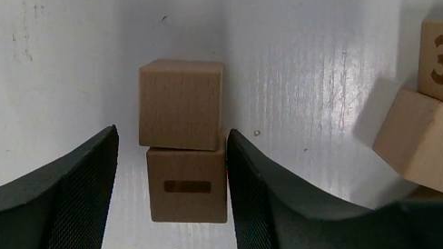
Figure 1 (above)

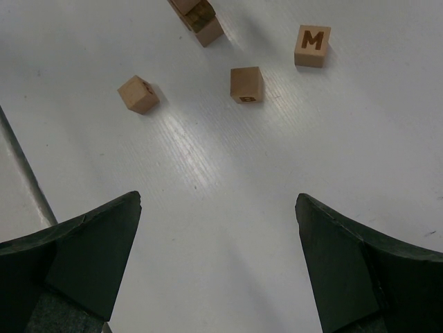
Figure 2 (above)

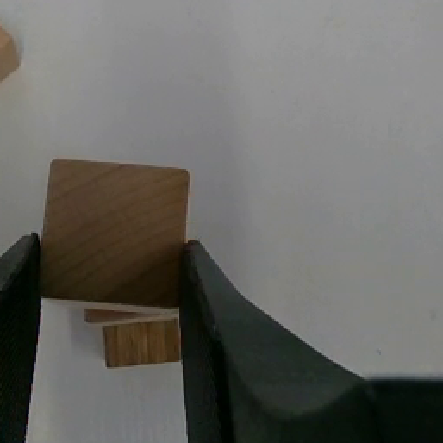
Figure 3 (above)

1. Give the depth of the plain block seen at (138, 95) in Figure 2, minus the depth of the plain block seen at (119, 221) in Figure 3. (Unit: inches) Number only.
6.6
